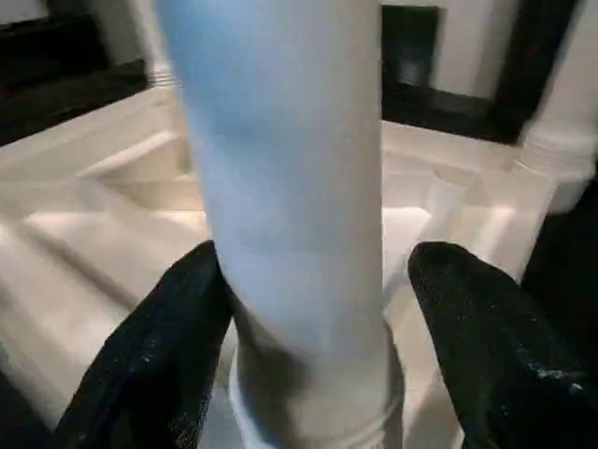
So is the leg seen at (299, 234) further from the camera than 5 cm, would you say? Format: JSON Answer: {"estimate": true}
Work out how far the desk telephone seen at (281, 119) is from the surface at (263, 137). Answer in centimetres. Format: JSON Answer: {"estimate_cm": null}
